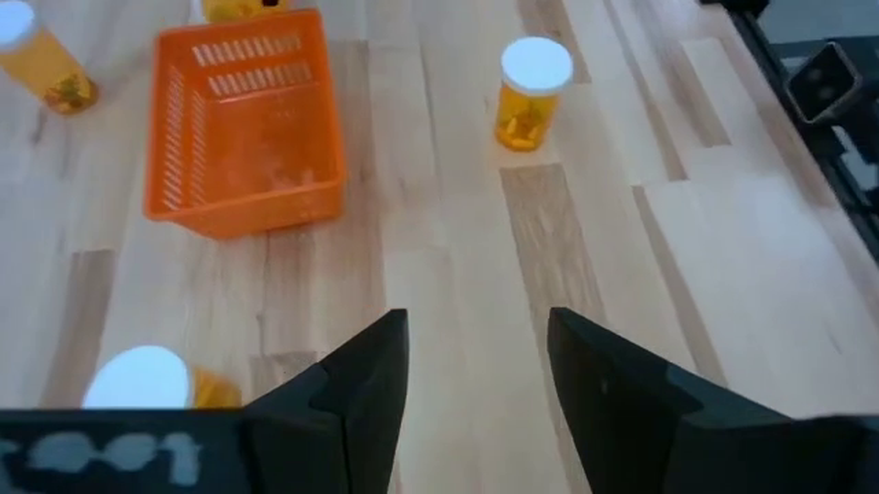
### Suppose two copies of the orange basket @ (245, 166) slid sideways at the same speed in opposite directions. Which way, right or left, is the one that exits the photo last going?
(A) right
(B) left
A

### Does the orange basket @ (245, 166) come after or before the image centre in a right-to-left scan?
(A) after
(B) before
A

